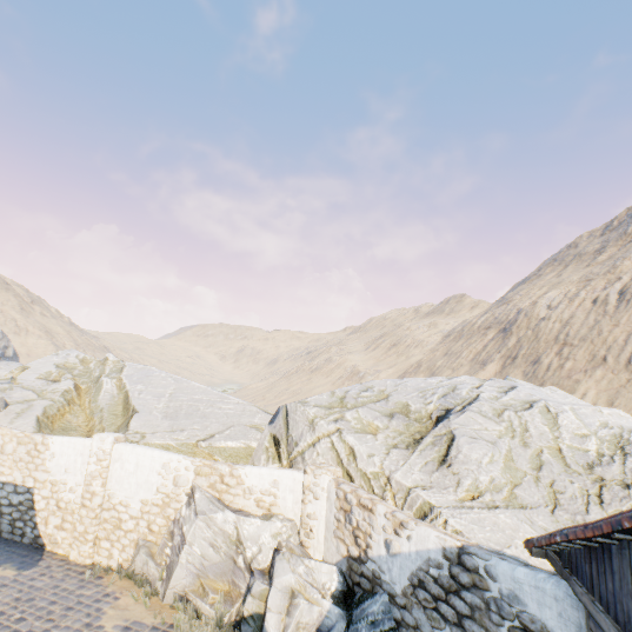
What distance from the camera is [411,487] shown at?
321 inches

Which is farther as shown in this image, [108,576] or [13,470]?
[13,470]

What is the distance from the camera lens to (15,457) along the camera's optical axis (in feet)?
36.9

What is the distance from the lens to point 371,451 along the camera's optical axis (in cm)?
957

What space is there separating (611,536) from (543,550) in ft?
8.37

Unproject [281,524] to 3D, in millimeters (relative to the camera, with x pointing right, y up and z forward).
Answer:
(-803, -4731, 8573)

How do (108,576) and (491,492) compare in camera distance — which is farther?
(108,576)

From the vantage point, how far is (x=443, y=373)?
54062 mm

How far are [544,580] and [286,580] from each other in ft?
15.3

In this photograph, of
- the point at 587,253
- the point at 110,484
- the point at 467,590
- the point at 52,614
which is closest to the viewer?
the point at 467,590

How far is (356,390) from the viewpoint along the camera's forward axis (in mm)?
14032

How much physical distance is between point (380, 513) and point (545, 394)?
11005 millimetres

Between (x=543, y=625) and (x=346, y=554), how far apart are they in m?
3.88

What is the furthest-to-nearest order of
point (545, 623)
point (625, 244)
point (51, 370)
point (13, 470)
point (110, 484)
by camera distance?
1. point (625, 244)
2. point (51, 370)
3. point (13, 470)
4. point (110, 484)
5. point (545, 623)

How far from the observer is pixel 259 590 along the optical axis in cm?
728

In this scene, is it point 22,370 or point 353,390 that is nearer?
point 353,390

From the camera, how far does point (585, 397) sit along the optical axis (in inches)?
1276

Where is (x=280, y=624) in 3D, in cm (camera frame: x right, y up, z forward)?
(-65, -551, 678)

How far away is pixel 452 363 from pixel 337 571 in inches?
2055

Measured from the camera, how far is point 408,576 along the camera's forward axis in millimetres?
6180

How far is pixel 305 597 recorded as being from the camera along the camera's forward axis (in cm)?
702

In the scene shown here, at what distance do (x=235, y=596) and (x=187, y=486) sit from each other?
270cm

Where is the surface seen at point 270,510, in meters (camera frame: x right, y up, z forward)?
(-1.12, -4.61, 8.93)
